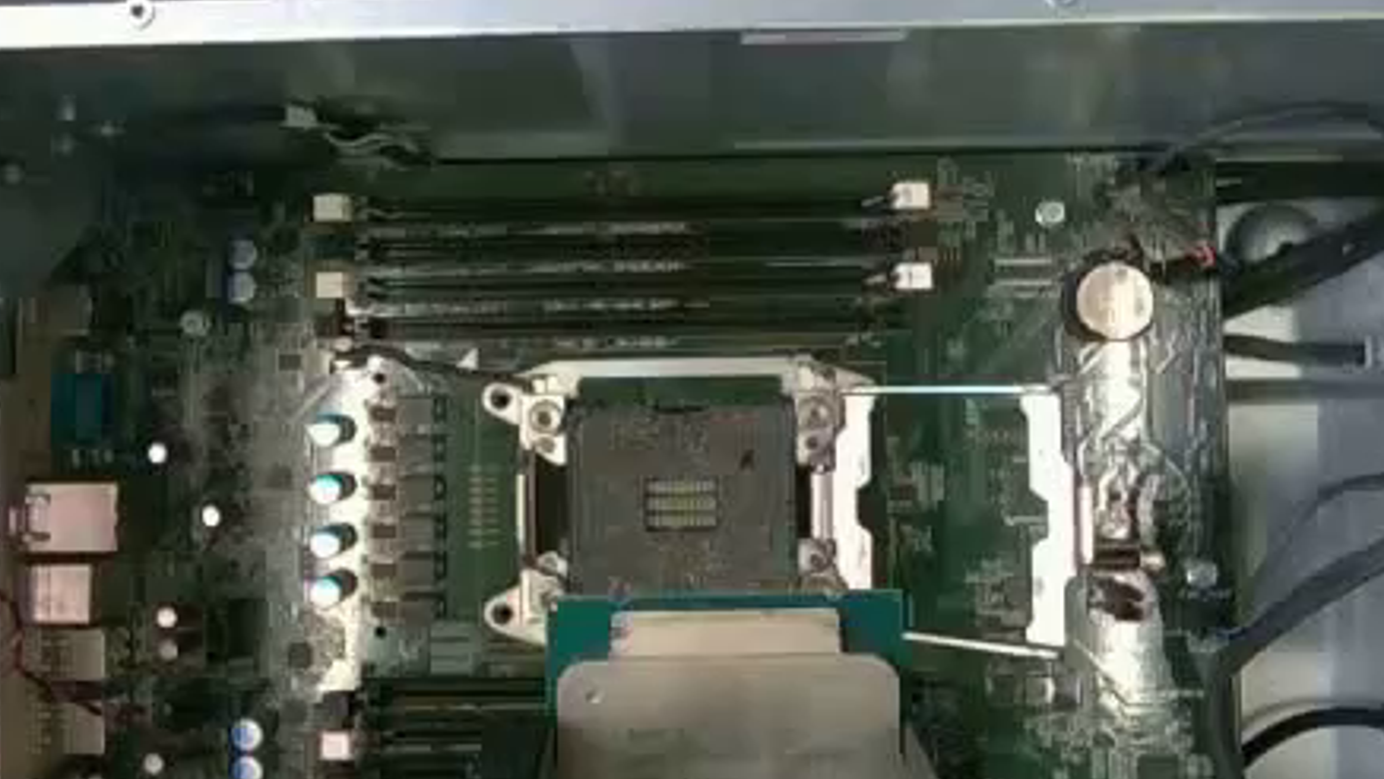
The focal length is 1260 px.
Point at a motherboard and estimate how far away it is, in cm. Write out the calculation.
Pixel: (381, 413)
Edge pixels: (26, 525), (1224, 525)
Size in the image = 1224 − 26 = 1198 px
True size ≈ 30.1 cm
Distance = focal length × true size ÷ size in the image = 1260 × 30.1 ÷ 1198 = 31.7 cm
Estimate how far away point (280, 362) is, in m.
0.333
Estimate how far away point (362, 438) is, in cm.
33.1
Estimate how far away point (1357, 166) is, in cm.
34.4
